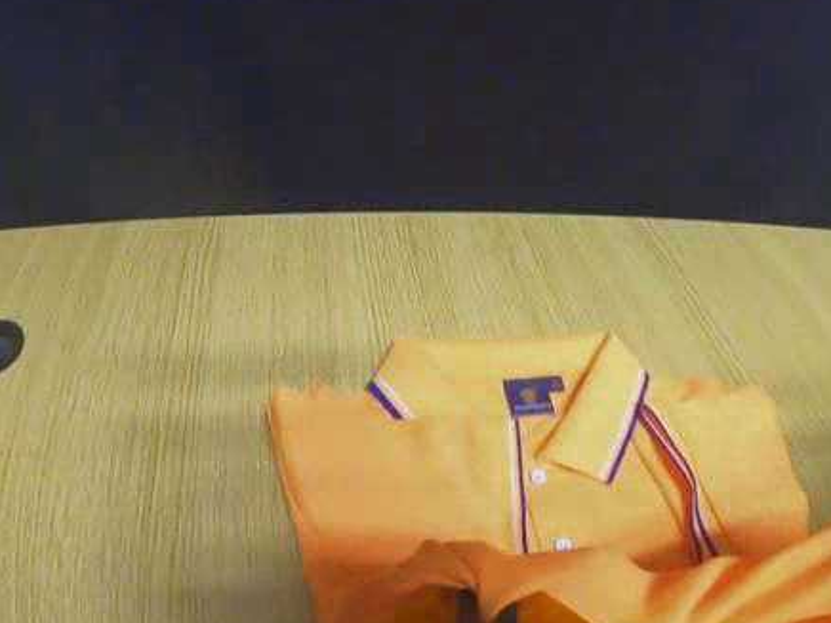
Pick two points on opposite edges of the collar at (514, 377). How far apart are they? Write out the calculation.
Physical size ≈ 16.2 cm
Edge pixels: (396, 339), (638, 417)
Size in the image = √((638 − 396)² + (417 − 339)²) = 254 px
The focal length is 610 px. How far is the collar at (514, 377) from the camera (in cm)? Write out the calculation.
Distance from the camera = focal length × physical size / size in the image = 610 × 16.2 / 254 = 38.9 cm
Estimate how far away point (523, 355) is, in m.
0.393
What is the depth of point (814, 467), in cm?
36.9
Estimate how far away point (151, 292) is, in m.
0.395
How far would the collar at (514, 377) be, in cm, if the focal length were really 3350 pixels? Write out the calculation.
Distance from the camera = focal length × physical size / size in the image = 3350 × 16.2 / 254 = 213.7 cm
